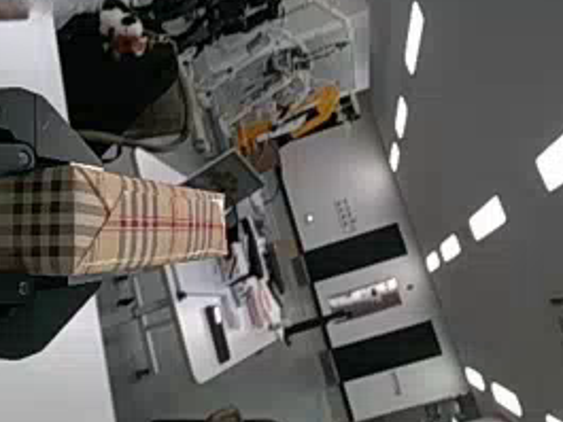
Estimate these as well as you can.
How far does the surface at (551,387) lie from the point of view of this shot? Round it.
4.6 meters.
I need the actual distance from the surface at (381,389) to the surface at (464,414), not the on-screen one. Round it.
1.6 meters.
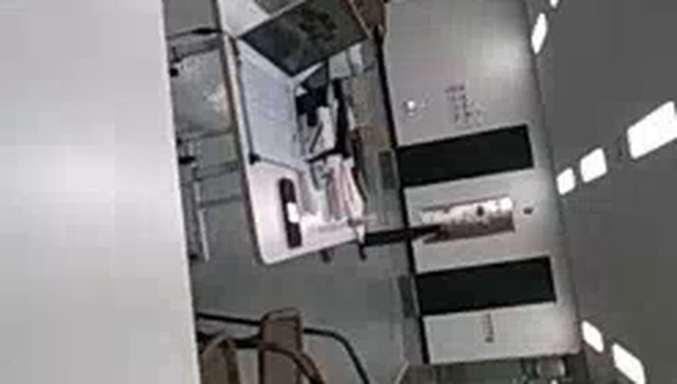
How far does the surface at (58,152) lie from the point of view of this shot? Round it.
0.4 meters.
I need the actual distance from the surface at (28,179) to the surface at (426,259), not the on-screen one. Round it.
8.7 meters.
